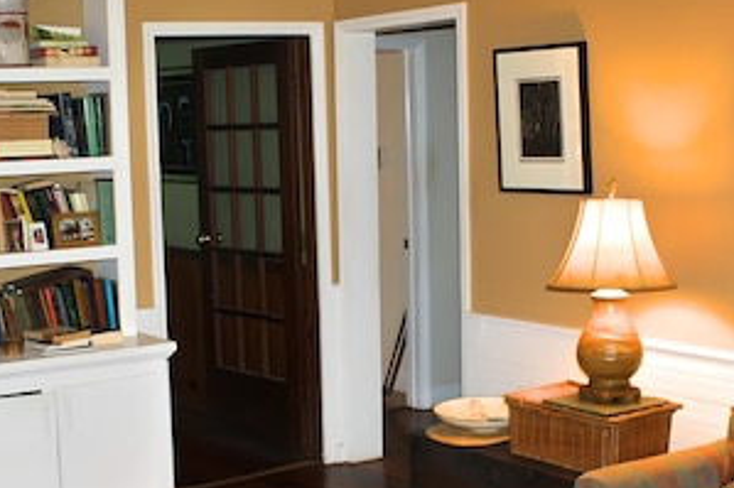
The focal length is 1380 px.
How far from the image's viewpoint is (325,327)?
6.24 meters

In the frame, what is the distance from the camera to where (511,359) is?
211 inches

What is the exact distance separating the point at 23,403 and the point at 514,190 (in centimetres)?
200

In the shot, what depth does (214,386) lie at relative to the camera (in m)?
6.99

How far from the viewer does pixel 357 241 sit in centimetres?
623

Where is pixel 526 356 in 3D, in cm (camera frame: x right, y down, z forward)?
(60, 43, 529)

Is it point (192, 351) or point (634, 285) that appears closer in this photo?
point (634, 285)

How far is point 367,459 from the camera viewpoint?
634cm

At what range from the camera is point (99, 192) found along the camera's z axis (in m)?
5.31

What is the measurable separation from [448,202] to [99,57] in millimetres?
2621

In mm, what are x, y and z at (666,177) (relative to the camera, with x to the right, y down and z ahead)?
(1005, -222, 4734)

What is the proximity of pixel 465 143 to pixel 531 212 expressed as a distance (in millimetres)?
447

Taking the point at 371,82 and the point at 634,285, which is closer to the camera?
the point at 634,285

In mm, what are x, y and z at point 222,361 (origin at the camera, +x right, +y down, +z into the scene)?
(-732, 596, 6915)

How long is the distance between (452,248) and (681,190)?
108 inches

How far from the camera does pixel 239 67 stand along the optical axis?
643 centimetres

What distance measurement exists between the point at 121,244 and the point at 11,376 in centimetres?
73

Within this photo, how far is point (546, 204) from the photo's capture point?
17.0 ft

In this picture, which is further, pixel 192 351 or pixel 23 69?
pixel 192 351

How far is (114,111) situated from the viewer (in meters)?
5.21

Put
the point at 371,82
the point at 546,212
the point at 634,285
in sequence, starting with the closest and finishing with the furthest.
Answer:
the point at 634,285
the point at 546,212
the point at 371,82

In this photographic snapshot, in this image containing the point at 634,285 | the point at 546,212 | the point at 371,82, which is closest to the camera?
the point at 634,285

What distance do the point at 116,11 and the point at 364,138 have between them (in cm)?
143
